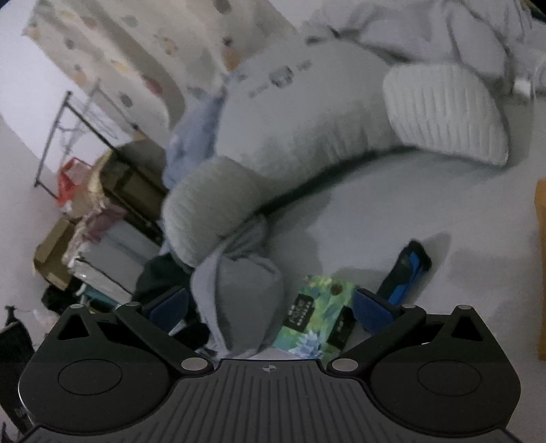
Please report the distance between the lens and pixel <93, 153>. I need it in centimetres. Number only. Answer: 140.9
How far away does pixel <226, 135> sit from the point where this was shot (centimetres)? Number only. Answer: 53.5
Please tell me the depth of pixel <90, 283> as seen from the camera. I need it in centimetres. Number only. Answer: 115.2
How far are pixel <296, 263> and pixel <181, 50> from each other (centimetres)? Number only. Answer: 108.7
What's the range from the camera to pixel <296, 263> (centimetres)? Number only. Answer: 49.9
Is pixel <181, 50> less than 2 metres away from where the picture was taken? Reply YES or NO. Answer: YES
